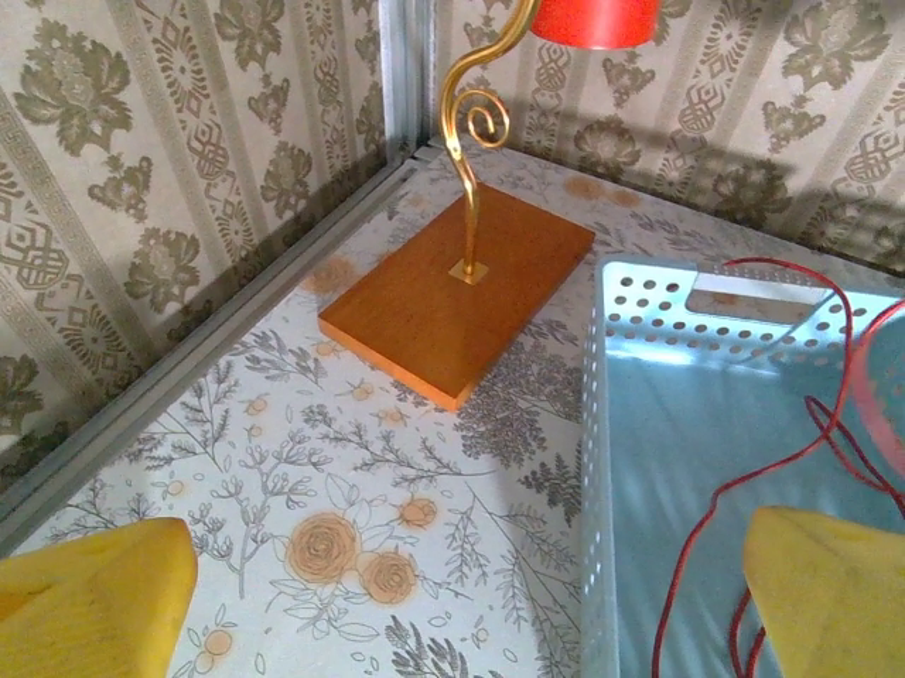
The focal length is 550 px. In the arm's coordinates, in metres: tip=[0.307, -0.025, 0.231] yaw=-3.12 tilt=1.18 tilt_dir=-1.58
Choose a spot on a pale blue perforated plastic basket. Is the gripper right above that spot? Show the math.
Pale blue perforated plastic basket: pixel (696, 391)
Where the gripper would land: below the image
Offset right in the image: about 0.180 m
Offset up in the image: about 0.190 m
Image right, in the arm's axes = (cos(yaw), sin(yaw)) = (cos(-3.12), sin(-3.12)) = (-1.000, -0.022)
Image up, in the arm's axes = (-sin(yaw), cos(yaw)) = (0.022, -1.000)
Move = offset right * image right + offset up * image up = 0.180 * (-1.000, -0.022) + 0.190 * (0.022, -1.000) = (-0.176, -0.194) m
Target = tip + move = (0.307, -0.025) + (-0.176, -0.194) = (0.131, -0.219) m
Distance to move = sqrt((-0.176)^2 + (-0.194)^2) = 0.262 m
Lined up (within 0.02 m)? 0.262 >= 0.02, so no
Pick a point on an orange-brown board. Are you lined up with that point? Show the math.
Orange-brown board: pixel (434, 331)
Where the gripper would land: below the image
Offset right in the image: about -0.003 m
Offset up in the image: about 0.226 m
Image right, in the arm's axes = (cos(yaw), sin(yaw)) = (cos(-3.12), sin(-3.12)) = (-1.000, -0.022)
Image up, in the arm's axes = (-sin(yaw), cos(yaw)) = (0.022, -1.000)
Move = offset right * image right + offset up * image up = -0.003 * (-1.000, -0.022) + 0.226 * (0.022, -1.000) = (0.008, -0.226) m
Target = tip + move = (0.307, -0.025) + (0.008, -0.226) = (0.315, -0.251) m
Distance to move = sqrt(0.008^2 + (-0.226)^2) = 0.226 m
Lined up (within 0.02 m)? 0.226 >= 0.02, so no
